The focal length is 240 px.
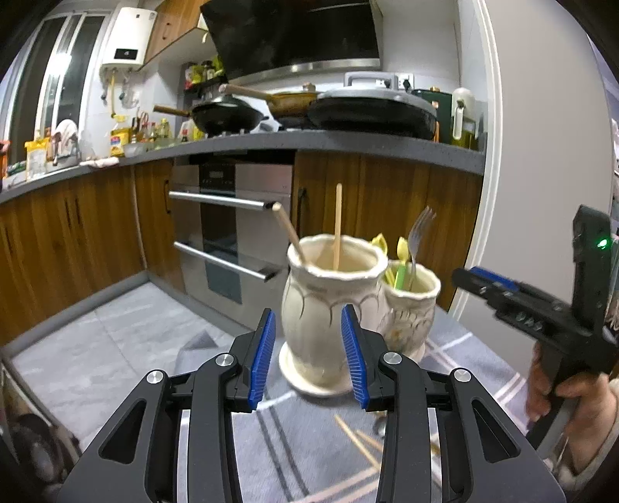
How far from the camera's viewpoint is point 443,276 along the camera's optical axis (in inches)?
18.74

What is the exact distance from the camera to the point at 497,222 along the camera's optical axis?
29.8cm

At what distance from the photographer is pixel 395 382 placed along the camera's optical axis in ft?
0.222

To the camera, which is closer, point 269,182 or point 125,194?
point 269,182

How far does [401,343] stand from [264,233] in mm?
534

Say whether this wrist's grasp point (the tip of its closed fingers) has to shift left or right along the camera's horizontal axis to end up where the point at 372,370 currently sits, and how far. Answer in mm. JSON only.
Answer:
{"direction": "right", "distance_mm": 23}

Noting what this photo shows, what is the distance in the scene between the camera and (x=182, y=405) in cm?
6.3

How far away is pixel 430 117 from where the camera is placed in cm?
43.2

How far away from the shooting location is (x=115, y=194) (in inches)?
36.93

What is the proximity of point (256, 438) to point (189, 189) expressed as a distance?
0.844 metres

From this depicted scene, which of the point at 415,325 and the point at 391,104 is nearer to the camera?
the point at 415,325

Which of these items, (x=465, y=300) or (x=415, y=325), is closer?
(x=415, y=325)

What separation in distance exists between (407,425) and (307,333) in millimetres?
141

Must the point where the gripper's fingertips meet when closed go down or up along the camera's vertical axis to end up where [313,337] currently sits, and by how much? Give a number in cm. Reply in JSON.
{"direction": "down", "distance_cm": 3.1}

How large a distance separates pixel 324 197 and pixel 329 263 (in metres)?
0.357

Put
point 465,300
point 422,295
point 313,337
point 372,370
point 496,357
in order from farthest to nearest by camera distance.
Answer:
point 465,300 → point 496,357 → point 422,295 → point 313,337 → point 372,370

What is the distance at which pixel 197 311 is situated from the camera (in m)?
1.061

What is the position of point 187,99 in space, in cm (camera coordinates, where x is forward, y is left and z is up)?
(128.1, 88.4, 113.6)

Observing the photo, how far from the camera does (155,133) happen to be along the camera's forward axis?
119.4cm

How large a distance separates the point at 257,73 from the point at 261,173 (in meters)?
0.884

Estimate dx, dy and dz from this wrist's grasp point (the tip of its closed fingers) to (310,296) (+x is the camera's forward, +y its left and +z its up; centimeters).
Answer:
(5.0, -0.1, 0.3)

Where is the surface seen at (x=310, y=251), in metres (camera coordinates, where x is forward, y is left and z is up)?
(0.223, -0.001, 0.004)

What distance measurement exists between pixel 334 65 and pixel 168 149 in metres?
0.822

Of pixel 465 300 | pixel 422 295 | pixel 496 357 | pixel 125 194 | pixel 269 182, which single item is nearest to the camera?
pixel 422 295

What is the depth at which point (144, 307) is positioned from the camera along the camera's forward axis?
106.3cm

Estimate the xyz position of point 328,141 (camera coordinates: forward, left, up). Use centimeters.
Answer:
(47.6, -4.2, 24.9)

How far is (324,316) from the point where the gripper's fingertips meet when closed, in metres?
0.049
